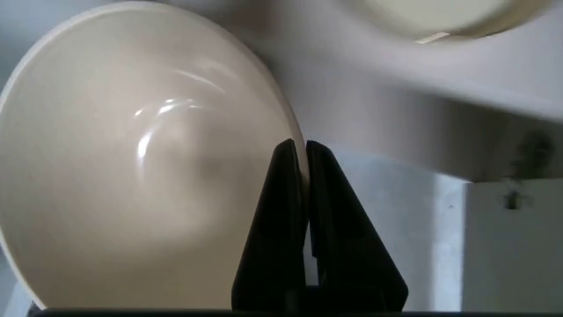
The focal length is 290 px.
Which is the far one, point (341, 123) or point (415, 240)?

point (415, 240)

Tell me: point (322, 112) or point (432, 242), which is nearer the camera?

point (322, 112)

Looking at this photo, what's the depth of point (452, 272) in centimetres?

55.7

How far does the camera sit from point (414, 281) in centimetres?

56.5

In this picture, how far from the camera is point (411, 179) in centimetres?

57.4

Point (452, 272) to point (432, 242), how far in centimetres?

6.7

